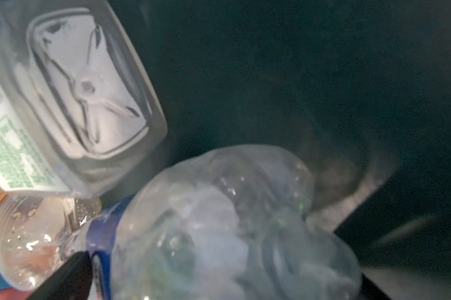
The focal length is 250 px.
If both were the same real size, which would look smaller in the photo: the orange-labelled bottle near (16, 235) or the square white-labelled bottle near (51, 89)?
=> the orange-labelled bottle
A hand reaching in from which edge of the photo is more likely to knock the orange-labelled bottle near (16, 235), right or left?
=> left
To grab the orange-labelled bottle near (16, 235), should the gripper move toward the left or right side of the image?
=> left
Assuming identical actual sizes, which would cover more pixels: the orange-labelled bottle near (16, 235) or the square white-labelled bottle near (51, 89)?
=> the square white-labelled bottle
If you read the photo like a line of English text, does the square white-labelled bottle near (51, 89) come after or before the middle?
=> before
